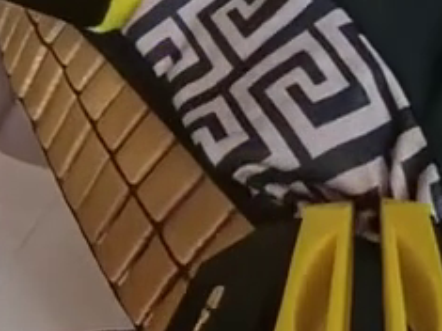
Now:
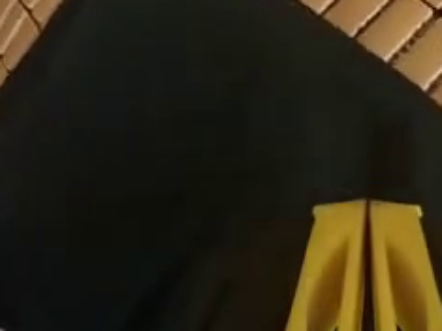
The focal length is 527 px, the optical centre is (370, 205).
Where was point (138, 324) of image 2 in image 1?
out of view
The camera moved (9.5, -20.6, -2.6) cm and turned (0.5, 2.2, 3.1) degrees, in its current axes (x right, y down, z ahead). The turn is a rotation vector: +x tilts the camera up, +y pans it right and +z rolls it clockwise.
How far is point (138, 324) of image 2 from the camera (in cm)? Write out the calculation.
Same point in image 1: out of view, so can't triangulate
Estimated depth ≈ 23.0 cm
